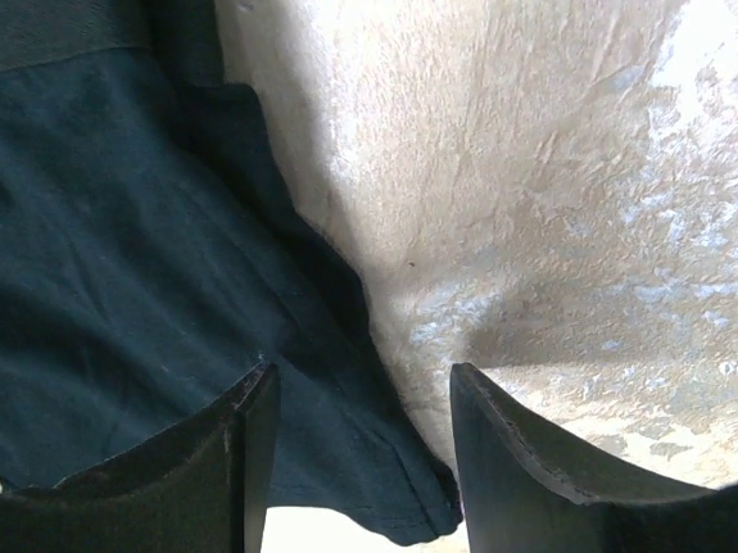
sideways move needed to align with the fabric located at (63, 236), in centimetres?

Maybe 8.3 cm left.

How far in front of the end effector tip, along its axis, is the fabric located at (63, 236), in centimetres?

About 3.1 cm along the axis.

